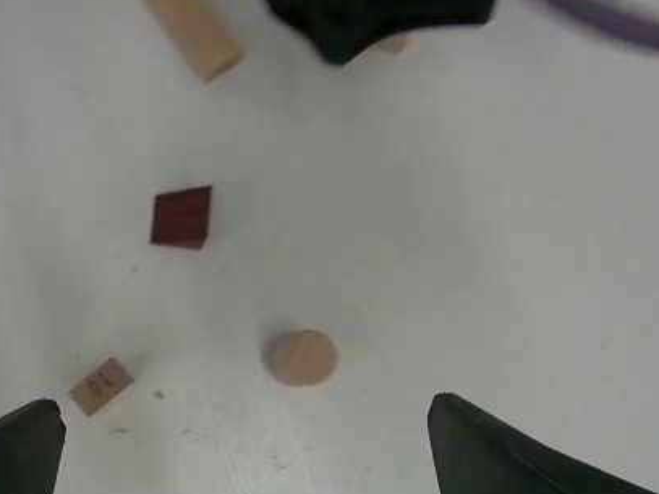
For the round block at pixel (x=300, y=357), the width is 1.1 inches.
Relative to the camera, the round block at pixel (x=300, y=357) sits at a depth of 13.3 inches.
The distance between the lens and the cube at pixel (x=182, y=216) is 13.7 inches.
